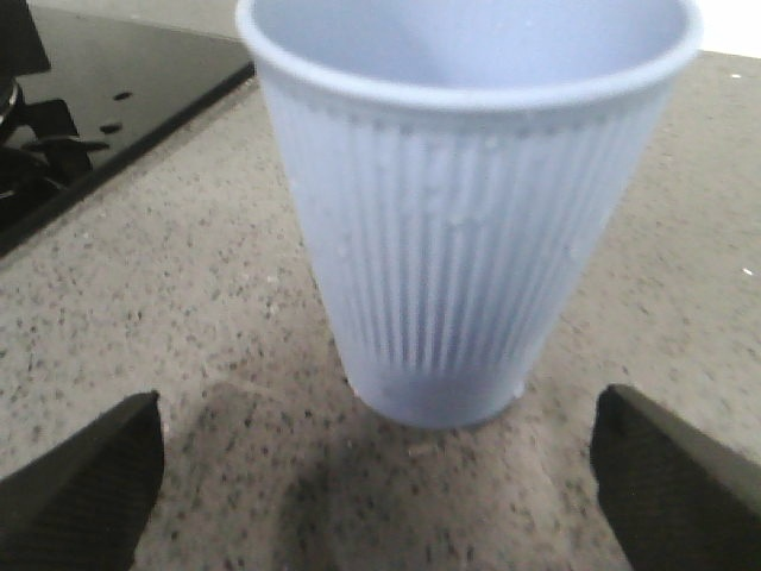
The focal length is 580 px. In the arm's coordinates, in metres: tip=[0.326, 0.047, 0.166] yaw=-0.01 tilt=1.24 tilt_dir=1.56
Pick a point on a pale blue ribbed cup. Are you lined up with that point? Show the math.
Pale blue ribbed cup: at (464, 137)
Going straight down, the gripper lands at: (391, 530)
Error right in the image ~ 0.012 m
Error up in the image ~ 0.004 m
Image right, in the arm's axes = (cos(yaw), sin(yaw)) = (cos(-0.01), sin(-0.01)) = (1.000, -0.010)
Image up, in the arm's axes = (-sin(yaw), cos(yaw)) = (0.010, 1.000)
Move = error right * image right + error up * image up = 0.012 * (1.000, -0.010) + 0.004 * (0.010, 1.000) = (0.012, 0.004) m
New position = tip + move = (0.326, 0.047) + (0.012, 0.004) = (0.338, 0.051) m
Length of the move = sqrt(0.012**2 + 0.004**2) = 0.013 m
Lined up (within 0.02 m)? 0.013 < 0.02, so yes
